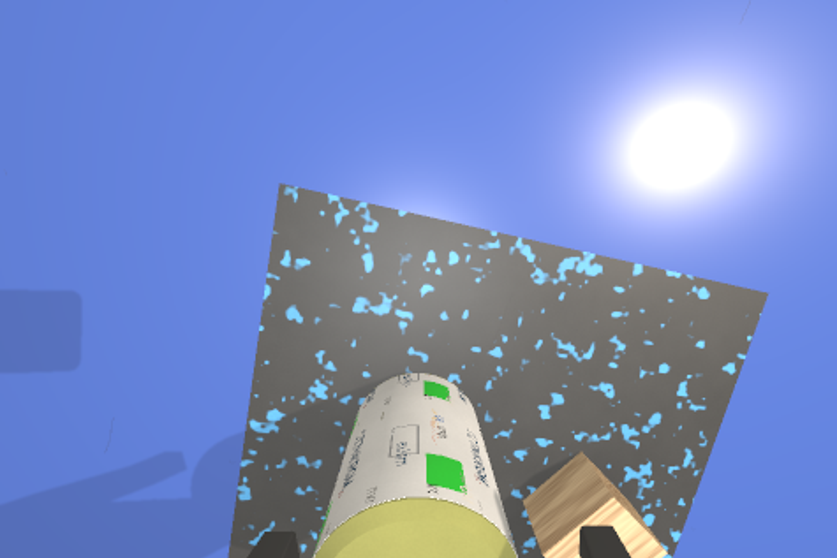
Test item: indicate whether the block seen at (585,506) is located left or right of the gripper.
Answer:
right
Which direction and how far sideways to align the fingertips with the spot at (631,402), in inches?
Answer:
right: 4.1 inches
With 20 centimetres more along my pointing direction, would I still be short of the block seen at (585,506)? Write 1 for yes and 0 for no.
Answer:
0
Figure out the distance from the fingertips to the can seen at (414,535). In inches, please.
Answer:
0.3 inches
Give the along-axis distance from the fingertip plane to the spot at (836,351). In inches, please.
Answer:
5.6 inches
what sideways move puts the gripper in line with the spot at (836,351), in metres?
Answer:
right: 0.219 metres
